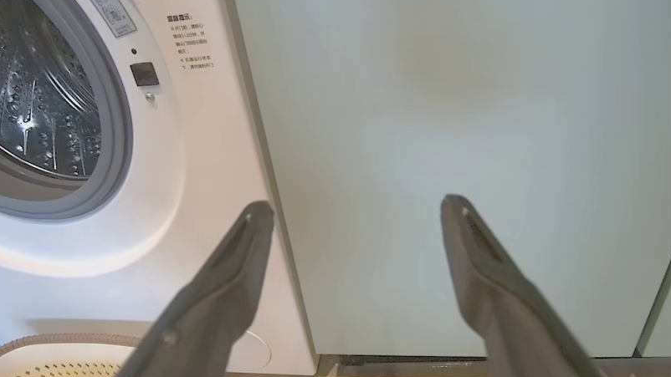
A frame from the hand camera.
[request] what is distance of the spot at pixel x=49, y=137 to the camera
Answer in cm. Format: JSON
[reply] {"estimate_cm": 50.7}
[request] Based on this photo, what's the distance between the spot at pixel x=538, y=94 and the spot at pixel x=364, y=202? Answer in cm. Format: JSON
[reply] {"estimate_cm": 19.3}
[request] closest to cam between the spot at pixel x=538, y=94 and the spot at pixel x=364, y=202? Format: JSON
[reply] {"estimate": "spot at pixel x=538, y=94"}
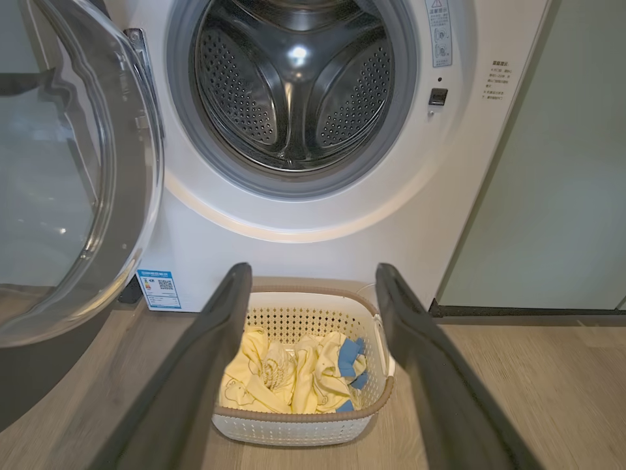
[request] what is distance of the spot at pixel x=355, y=196 to the camera
Answer in cm. Format: JSON
[reply] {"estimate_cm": 52.7}
[request] Based on this photo, what's the distance between the spot at pixel x=575, y=408 and the spot at pixel x=307, y=348? Answer in cm. Format: JSON
[reply] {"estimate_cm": 52.0}
[request] closest to cam between the spot at pixel x=307, y=348 and the spot at pixel x=548, y=342? Format: JSON
[reply] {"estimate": "spot at pixel x=307, y=348"}
